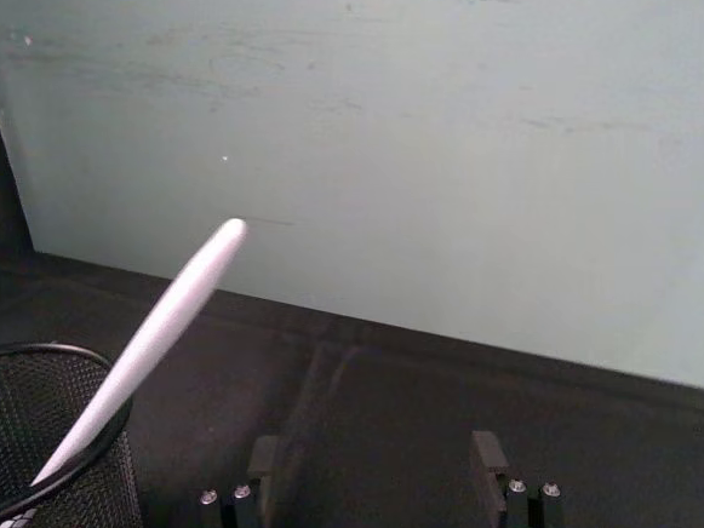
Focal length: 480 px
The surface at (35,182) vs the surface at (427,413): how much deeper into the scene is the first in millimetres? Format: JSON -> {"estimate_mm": 499}
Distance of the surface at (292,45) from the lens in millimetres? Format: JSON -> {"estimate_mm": 624}
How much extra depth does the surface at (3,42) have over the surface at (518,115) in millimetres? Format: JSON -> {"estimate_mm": 129}
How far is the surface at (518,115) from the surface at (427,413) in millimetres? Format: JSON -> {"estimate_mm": 425}
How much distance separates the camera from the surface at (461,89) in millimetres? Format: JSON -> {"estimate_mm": 599}
